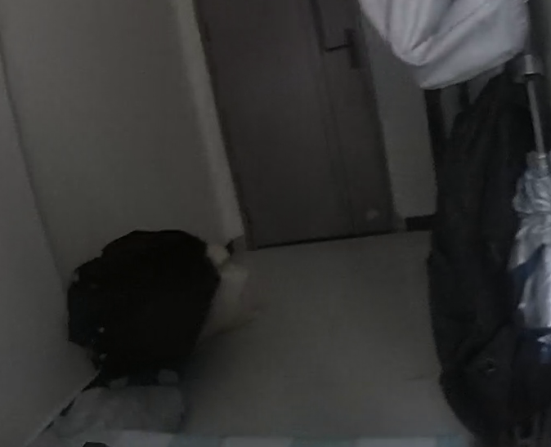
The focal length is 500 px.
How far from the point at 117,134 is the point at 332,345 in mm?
1156

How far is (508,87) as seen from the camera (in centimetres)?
52.5

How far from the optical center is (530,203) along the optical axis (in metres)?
0.486

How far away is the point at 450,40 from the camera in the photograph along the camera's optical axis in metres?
0.479

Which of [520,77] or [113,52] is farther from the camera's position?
[113,52]

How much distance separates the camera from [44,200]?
147.3 centimetres

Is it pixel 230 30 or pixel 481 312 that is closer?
pixel 481 312

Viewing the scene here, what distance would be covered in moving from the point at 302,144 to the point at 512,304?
2222 millimetres

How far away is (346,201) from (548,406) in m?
2.146

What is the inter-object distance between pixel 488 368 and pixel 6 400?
119.9cm

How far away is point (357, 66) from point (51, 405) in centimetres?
205.4

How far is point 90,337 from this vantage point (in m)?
1.246

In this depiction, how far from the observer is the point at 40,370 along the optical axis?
4.299ft

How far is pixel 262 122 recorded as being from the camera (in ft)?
8.810

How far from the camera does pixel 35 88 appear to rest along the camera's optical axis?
1475 mm

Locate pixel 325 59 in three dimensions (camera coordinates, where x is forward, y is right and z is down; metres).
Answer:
(2.499, 0.245, -0.854)

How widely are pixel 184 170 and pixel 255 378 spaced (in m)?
1.290

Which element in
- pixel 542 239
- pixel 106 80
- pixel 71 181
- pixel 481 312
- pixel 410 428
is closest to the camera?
pixel 542 239

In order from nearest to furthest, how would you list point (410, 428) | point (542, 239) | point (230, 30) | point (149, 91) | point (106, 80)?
1. point (542, 239)
2. point (410, 428)
3. point (106, 80)
4. point (149, 91)
5. point (230, 30)

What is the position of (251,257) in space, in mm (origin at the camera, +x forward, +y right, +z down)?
(2705, -129, 179)

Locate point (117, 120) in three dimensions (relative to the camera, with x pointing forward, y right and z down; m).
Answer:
(1.922, -0.629, -0.425)

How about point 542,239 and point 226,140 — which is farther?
point 226,140

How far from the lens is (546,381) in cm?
53.7
